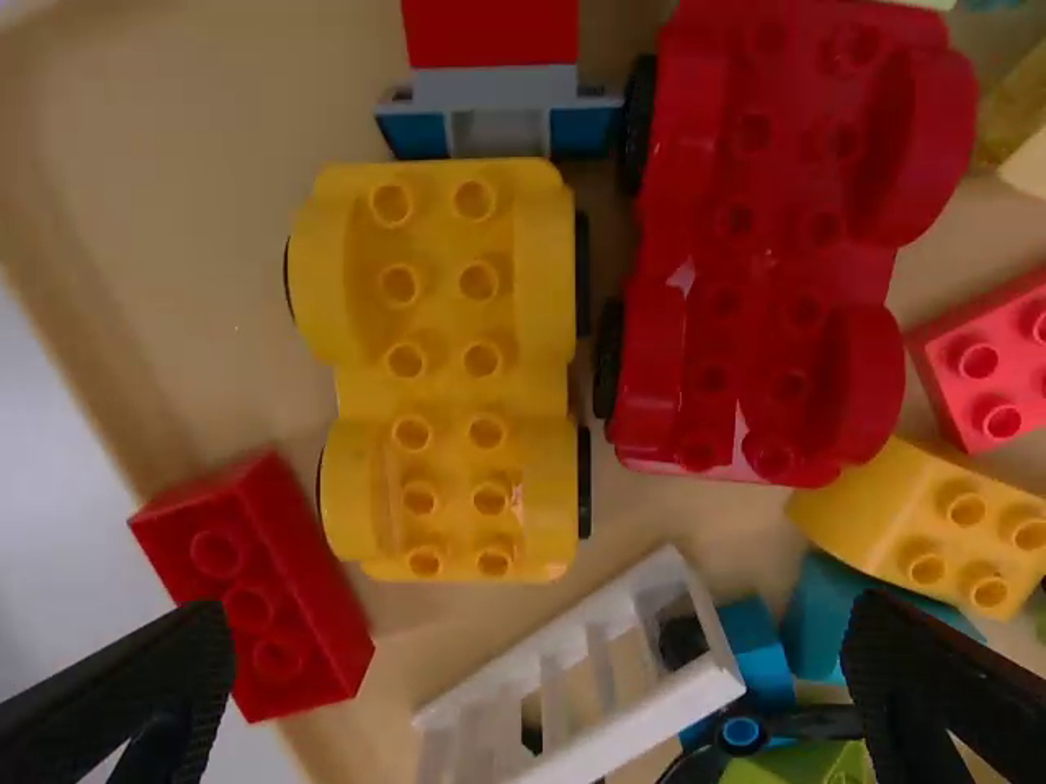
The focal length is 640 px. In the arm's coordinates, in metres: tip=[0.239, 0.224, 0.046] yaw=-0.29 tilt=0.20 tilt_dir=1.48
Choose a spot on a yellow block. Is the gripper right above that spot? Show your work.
Yellow block: pixel (917, 521)
Going straight down, the gripper lands at: (547, 511)
Offset right in the image ≈ 0.085 m
Offset up in the image ≈ -0.008 m
Image right, in the arm's axes = (cos(yaw), sin(yaw)) = (cos(-0.29), sin(-0.29)) = (0.958, -0.286)
Image up, in the arm's axes = (-sin(yaw), cos(yaw)) = (0.286, 0.958)
Move = offset right · image right + offset up · image up = 0.085 · (0.958, -0.286) + (-0.008) · (0.286, 0.958) = (0.079, -0.032) m
Goal = tip + move = (0.239, 0.224) + (0.079, -0.032) = (0.318, 0.192) m
Length of the move = √(0.079² + (-0.032)²) = 0.085 m
Lined up (within 0.02 m)? 0.085 ≥ 0.02, so no
